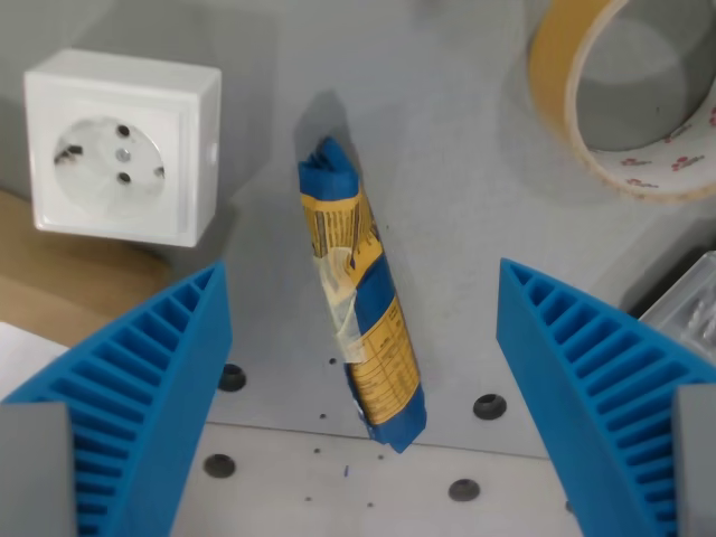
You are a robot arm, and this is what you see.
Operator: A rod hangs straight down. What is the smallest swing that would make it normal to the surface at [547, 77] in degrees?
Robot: About 90 deg
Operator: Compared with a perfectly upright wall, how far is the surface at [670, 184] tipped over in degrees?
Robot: About 6 deg
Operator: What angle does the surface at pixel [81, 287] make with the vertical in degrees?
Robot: About 4 deg
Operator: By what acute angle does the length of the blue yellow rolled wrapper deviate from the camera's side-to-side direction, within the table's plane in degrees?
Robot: About 74 deg
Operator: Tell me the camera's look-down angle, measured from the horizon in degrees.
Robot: About 63 deg
